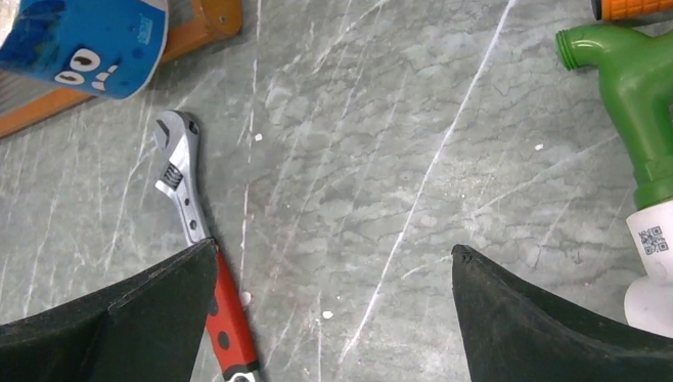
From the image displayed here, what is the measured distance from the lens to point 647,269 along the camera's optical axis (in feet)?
0.572

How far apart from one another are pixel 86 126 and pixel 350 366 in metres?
0.394

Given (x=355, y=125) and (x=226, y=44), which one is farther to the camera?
(x=226, y=44)

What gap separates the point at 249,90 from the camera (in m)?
0.352

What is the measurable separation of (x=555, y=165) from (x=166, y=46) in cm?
31.4

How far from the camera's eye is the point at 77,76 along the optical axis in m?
0.345

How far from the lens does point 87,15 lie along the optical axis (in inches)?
12.62

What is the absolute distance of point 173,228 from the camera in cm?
40.1

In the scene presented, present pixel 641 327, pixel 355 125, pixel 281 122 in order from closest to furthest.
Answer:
pixel 641 327 < pixel 355 125 < pixel 281 122

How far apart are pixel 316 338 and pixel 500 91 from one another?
20.1 cm

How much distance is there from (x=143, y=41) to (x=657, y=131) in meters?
0.349

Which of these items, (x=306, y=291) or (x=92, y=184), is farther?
(x=92, y=184)

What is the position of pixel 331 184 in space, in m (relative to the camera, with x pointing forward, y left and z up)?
(0.305, 0.003, 0.004)

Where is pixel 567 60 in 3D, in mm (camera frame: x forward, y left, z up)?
(213, -112, 63)

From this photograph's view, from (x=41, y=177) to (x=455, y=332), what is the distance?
53.3cm

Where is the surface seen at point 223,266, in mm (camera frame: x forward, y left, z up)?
(351, 89, -60)

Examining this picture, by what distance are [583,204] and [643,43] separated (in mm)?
78

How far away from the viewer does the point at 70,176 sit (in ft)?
1.671

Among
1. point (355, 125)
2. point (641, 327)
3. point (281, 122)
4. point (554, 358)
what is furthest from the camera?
point (281, 122)

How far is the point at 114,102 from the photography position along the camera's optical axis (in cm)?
46.2

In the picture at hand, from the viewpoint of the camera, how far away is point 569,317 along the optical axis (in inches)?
3.25

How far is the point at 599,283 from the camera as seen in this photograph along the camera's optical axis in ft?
0.701
